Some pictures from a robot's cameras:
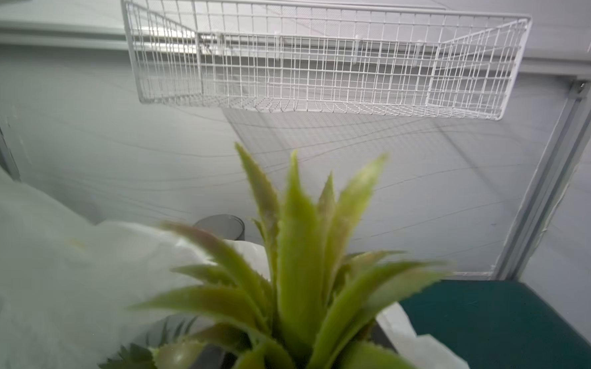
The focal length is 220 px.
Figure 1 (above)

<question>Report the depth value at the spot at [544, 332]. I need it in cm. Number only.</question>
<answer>40.3</answer>
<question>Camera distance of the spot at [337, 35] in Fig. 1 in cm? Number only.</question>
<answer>33.5</answer>
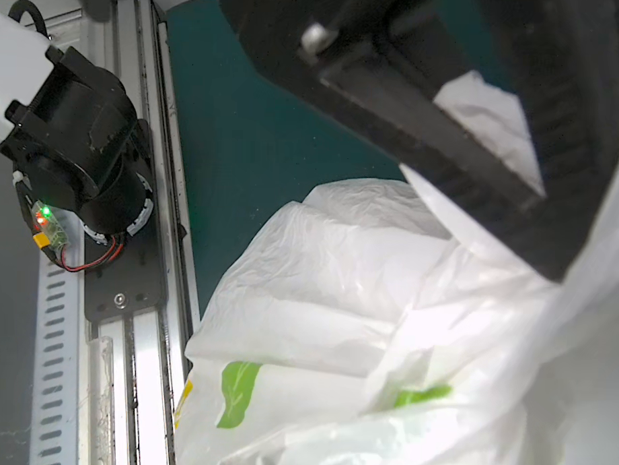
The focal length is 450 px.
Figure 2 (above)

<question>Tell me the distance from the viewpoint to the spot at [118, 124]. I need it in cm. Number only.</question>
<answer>29.8</answer>
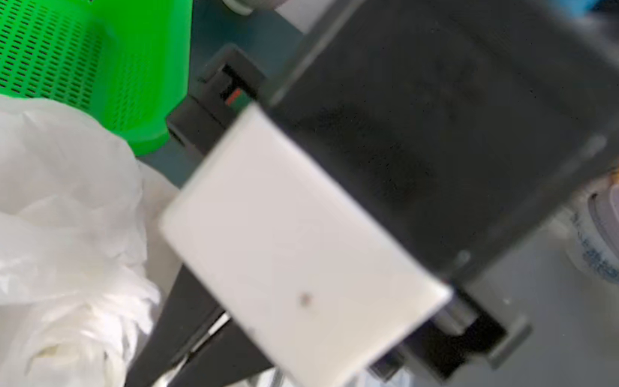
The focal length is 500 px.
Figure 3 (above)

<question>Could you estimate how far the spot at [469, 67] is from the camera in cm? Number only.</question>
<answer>7.3</answer>
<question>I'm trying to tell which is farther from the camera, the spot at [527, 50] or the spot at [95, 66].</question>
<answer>spot at [95, 66]</answer>
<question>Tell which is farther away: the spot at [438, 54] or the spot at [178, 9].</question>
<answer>spot at [178, 9]</answer>
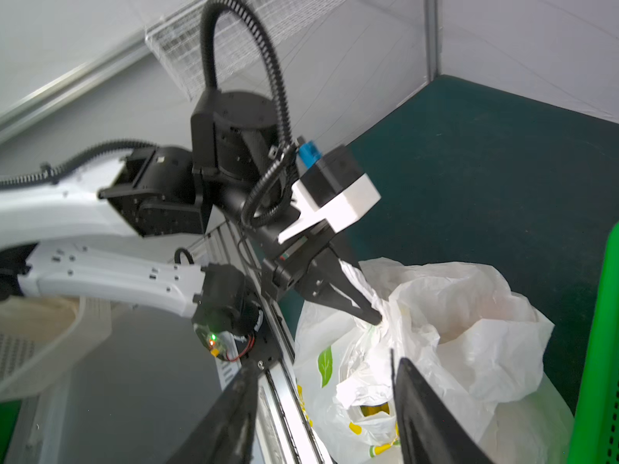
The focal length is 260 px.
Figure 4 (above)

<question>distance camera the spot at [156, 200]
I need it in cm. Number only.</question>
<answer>23.2</answer>
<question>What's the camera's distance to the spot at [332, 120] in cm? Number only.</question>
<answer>71.6</answer>
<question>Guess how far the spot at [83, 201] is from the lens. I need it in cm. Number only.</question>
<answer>24.3</answer>
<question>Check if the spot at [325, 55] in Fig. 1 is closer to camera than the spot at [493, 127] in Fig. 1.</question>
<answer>yes</answer>
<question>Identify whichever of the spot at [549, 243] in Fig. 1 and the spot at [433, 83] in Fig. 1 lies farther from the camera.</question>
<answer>spot at [549, 243] in Fig. 1</answer>
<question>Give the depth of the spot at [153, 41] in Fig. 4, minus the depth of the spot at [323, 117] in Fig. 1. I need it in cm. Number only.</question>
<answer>6.2</answer>
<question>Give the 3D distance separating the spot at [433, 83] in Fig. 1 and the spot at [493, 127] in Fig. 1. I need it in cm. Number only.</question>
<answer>14.8</answer>
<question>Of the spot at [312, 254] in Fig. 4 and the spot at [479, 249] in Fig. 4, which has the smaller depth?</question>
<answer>spot at [312, 254] in Fig. 4</answer>
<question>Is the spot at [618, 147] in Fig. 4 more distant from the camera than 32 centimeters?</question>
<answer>yes</answer>
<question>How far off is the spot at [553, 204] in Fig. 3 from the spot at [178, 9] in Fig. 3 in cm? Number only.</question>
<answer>36.9</answer>
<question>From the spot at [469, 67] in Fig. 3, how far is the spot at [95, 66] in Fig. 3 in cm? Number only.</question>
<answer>41.9</answer>
